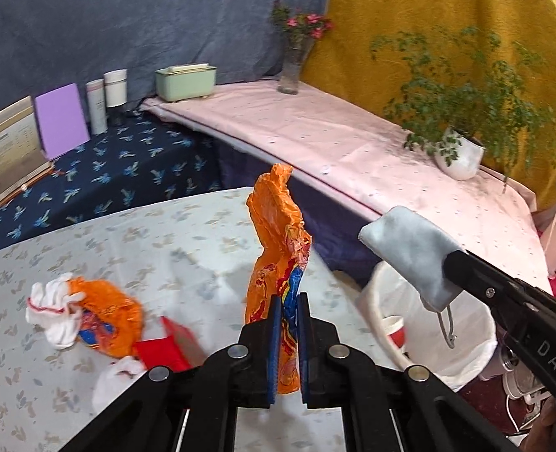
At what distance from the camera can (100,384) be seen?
0.178m

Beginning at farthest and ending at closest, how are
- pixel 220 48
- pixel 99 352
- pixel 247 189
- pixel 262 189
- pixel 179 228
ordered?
1. pixel 220 48
2. pixel 247 189
3. pixel 179 228
4. pixel 99 352
5. pixel 262 189

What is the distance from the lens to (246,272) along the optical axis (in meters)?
0.352

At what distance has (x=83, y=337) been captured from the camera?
0.745 feet

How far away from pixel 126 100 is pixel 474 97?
1126 mm

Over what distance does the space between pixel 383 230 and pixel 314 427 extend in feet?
0.708

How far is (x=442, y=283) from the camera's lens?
12.7cm

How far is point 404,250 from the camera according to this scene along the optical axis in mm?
146

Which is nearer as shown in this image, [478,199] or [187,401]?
[187,401]

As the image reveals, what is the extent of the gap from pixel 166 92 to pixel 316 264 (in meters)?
0.750

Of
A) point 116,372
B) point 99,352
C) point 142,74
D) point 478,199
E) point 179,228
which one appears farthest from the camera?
point 142,74

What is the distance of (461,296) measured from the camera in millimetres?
388

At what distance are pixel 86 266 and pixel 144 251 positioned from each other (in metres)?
0.102

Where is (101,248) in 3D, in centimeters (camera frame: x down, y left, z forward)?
(3.3, 28.0, 33.8)

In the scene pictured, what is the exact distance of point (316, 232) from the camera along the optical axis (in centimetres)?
79.3

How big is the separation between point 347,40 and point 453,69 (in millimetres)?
495

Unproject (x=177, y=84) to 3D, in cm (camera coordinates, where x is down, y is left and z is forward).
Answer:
(-46.8, 33.3, 71.4)

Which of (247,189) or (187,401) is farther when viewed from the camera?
(247,189)

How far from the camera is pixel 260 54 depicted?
3.339 feet

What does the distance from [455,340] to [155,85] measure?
3.884ft

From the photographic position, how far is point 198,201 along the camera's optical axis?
45.3cm

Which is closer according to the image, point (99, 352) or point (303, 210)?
point (99, 352)

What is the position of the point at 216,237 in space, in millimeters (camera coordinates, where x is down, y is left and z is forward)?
(17, 96, 394)
